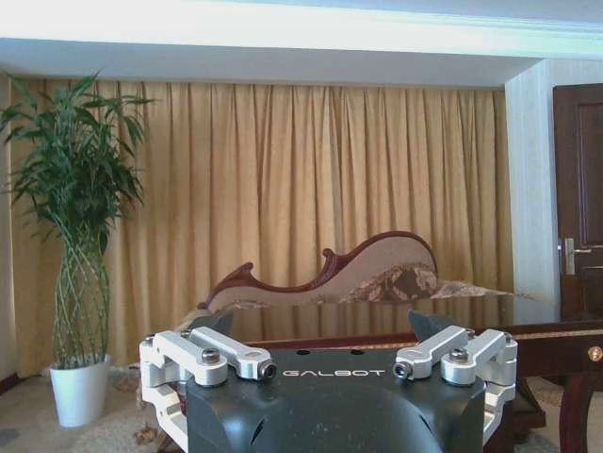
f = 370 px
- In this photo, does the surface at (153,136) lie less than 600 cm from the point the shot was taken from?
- yep
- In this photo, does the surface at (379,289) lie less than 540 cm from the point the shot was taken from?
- yep
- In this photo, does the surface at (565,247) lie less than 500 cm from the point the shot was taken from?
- yep
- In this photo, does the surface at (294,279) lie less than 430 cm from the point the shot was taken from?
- yep
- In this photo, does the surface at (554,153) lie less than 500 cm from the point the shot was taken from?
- yep
